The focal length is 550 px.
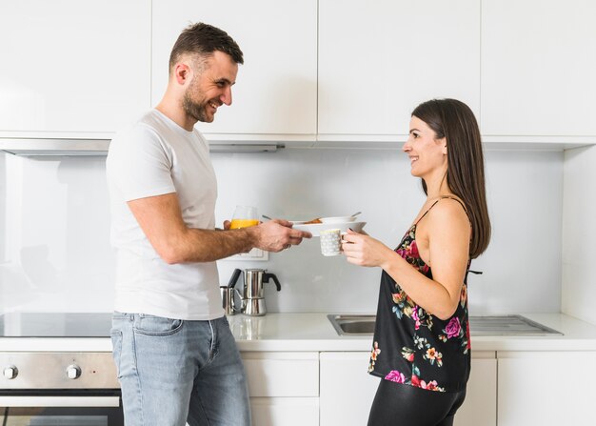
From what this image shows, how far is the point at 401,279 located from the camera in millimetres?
1387

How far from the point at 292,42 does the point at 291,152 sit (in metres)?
0.51

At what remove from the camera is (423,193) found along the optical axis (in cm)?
238

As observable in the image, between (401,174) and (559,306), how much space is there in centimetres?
89

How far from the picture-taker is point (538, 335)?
74.4 inches

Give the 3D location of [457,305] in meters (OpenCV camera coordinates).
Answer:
(0.41, 0.23, 1.40)

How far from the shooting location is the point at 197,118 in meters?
1.59

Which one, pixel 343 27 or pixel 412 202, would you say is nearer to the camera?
pixel 343 27

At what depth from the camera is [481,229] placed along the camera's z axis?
1.44m

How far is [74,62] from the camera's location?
77.4 inches

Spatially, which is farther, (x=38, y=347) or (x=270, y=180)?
(x=270, y=180)

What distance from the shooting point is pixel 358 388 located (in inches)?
70.5

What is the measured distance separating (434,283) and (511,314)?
1.19 m

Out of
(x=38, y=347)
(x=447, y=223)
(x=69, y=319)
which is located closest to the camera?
(x=447, y=223)

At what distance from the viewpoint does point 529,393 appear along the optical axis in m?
1.84

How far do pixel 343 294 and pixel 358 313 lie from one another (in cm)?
10

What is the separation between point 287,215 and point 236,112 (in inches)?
21.5

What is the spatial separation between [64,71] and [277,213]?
985 millimetres

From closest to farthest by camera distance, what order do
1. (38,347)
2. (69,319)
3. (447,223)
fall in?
(447,223) < (38,347) < (69,319)

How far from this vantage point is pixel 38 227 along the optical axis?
232 cm

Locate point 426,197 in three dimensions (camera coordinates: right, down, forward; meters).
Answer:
(0.55, -0.07, 2.36)

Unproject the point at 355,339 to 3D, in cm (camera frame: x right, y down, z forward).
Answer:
(19, 41, 180)

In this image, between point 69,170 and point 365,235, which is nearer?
point 365,235
